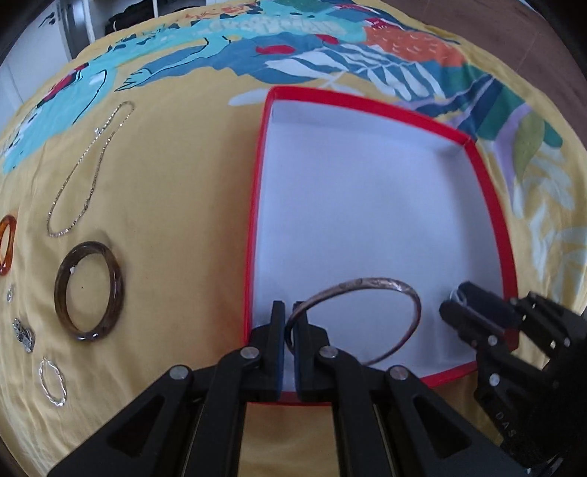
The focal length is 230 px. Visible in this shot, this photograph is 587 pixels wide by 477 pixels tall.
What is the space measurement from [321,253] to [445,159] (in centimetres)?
18.4

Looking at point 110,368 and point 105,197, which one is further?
point 105,197

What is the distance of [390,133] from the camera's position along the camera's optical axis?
18.4 centimetres

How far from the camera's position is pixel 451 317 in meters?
0.122

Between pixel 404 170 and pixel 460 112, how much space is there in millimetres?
231

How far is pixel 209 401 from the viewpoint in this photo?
0.049 m

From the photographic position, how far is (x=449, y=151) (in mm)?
190

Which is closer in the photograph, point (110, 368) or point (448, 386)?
point (110, 368)

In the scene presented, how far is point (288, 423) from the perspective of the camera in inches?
3.79

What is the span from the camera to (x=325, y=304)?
0.131 m

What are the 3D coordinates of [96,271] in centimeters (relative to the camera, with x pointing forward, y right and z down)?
(11.7, -14.0, 2.2)

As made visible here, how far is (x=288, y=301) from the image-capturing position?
128mm

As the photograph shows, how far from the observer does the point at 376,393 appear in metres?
0.059

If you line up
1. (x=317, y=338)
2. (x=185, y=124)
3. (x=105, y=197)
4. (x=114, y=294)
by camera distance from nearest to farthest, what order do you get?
(x=317, y=338)
(x=114, y=294)
(x=105, y=197)
(x=185, y=124)

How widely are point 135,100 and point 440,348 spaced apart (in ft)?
1.293

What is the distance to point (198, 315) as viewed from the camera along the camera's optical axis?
0.117m

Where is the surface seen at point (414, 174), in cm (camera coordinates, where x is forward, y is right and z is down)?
(18.4, 11.1, -5.9)

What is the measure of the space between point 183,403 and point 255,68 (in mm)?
313

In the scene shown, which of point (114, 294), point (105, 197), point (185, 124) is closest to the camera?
point (114, 294)

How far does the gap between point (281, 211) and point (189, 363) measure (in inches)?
4.34

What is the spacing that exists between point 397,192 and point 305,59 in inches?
8.76

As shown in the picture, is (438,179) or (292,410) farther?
(438,179)

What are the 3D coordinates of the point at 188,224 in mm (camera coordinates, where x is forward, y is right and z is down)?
(139, -69, -9)
